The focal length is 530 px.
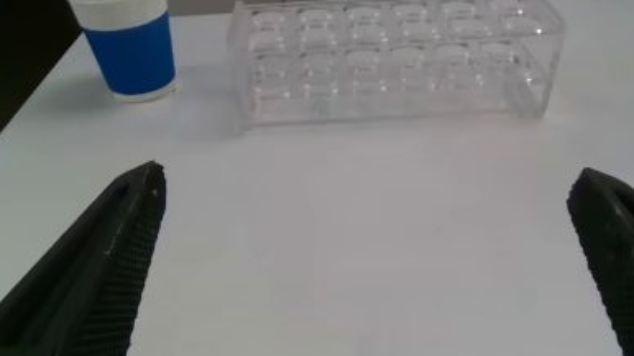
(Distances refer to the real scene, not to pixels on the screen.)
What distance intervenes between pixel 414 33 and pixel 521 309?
209mm

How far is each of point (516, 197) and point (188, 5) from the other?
1080 millimetres

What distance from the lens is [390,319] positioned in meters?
0.271

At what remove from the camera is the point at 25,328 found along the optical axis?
0.076 meters

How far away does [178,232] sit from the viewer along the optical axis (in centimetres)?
33.2

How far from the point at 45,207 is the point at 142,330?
139 mm

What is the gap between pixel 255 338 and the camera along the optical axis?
265mm

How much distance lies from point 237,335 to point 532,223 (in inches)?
7.35

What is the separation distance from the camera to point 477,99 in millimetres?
417

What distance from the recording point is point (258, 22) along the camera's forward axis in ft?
1.351

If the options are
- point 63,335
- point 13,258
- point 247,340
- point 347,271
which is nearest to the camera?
point 63,335

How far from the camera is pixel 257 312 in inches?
10.97

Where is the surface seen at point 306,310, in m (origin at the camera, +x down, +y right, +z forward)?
(0.070, -0.006, 0.278)

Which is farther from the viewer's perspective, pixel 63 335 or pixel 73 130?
pixel 73 130

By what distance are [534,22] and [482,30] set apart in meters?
0.038

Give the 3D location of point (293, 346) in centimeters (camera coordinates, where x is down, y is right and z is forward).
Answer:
(8.4, -1.2, 26.0)

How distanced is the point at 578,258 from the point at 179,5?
1.131 m

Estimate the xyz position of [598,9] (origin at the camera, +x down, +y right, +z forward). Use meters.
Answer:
(-0.177, 0.296, 0.561)

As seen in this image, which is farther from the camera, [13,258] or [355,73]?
[355,73]

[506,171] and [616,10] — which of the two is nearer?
[506,171]

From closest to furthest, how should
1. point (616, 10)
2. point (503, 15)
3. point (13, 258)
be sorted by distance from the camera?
point (13, 258) → point (503, 15) → point (616, 10)

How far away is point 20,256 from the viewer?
1.058 ft

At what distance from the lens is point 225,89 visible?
0.474 meters
